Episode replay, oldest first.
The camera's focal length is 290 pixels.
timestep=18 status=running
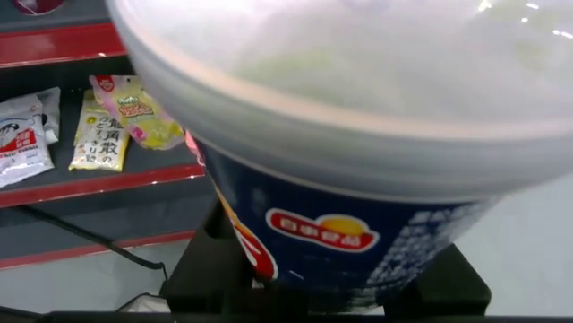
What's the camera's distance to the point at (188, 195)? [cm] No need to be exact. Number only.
111
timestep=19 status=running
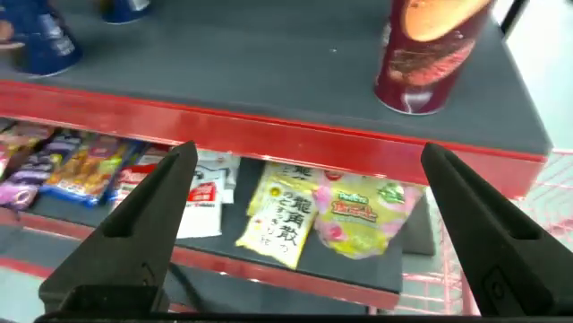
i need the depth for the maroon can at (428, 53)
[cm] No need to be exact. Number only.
20
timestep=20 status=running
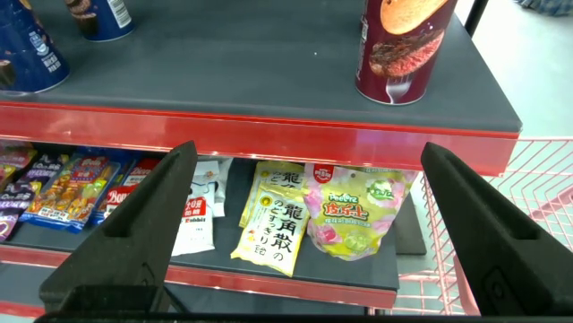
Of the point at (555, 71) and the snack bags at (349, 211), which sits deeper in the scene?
point at (555, 71)
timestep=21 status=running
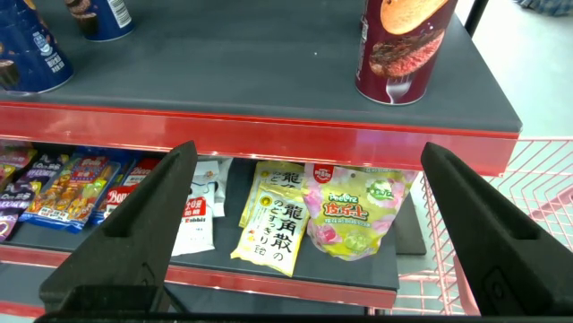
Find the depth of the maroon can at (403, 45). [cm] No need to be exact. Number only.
23
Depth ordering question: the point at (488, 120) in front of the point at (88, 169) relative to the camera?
yes
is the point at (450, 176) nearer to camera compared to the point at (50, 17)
yes
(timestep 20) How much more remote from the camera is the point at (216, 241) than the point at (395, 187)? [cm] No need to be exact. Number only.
15
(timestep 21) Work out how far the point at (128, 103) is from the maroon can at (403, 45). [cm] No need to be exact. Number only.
25
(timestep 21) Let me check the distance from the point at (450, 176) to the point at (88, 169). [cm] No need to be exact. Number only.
84
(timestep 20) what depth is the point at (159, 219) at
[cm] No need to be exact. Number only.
9
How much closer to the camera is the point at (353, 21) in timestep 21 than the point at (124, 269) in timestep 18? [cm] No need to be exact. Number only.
70
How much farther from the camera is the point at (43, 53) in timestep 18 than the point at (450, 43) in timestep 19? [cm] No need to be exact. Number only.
20
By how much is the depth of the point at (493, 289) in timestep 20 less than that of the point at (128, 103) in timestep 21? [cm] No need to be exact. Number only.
20
